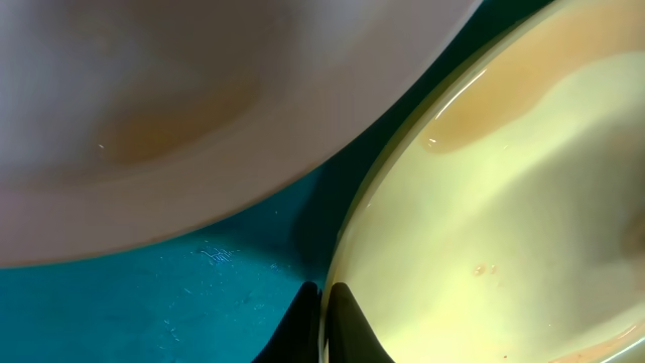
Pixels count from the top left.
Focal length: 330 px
If I'm looking through this camera, how far away is the spot at pixel <561, 223>?
Answer: The depth of the spot at pixel <561, 223> is 0.111 m.
If I'm looking through this camera, how far away is the spot at pixel <280, 298>?
Answer: The depth of the spot at pixel <280, 298> is 0.103 m.
If I'm looking through this camera, how far away is the spot at pixel <523, 300>?
Answer: The depth of the spot at pixel <523, 300> is 0.125 m.
If I'm looking through this camera, how far away is the spot at pixel <283, 126>?
Answer: The depth of the spot at pixel <283, 126> is 0.071 m.
